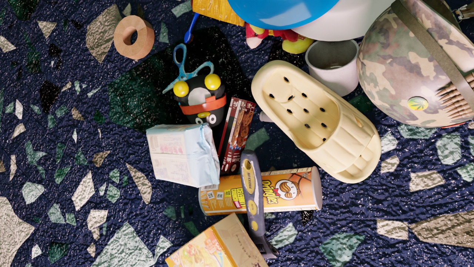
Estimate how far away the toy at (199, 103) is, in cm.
66.7
